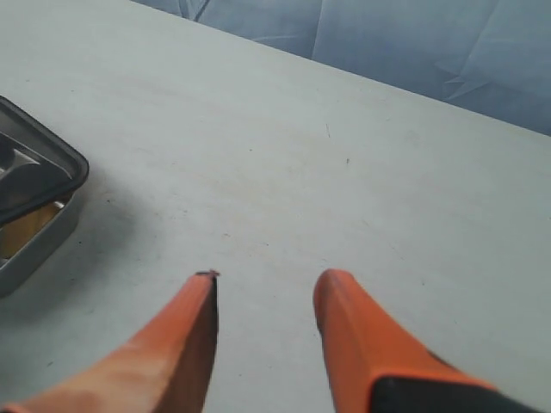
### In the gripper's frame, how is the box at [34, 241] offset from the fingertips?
Left: 22.4 cm / down: 11.7 cm / forward: 26.4 cm.

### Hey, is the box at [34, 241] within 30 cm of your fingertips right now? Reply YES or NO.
NO.

